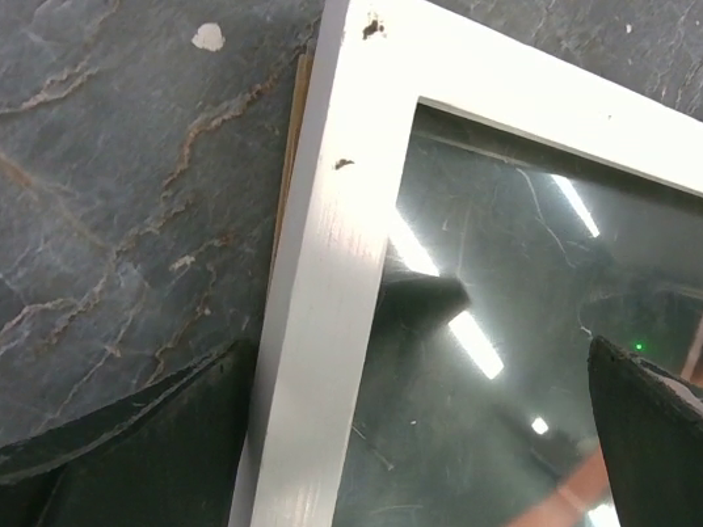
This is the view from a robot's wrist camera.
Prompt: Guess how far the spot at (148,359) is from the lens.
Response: ~14.9 centimeters

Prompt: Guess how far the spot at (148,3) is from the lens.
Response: ~13.9 centimeters

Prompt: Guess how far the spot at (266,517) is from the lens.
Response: ~14.3 centimeters

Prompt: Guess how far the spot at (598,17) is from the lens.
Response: ~17.9 centimeters

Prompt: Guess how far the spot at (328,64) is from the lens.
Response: ~12.9 centimeters

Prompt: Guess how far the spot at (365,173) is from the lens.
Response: ~13.4 centimeters

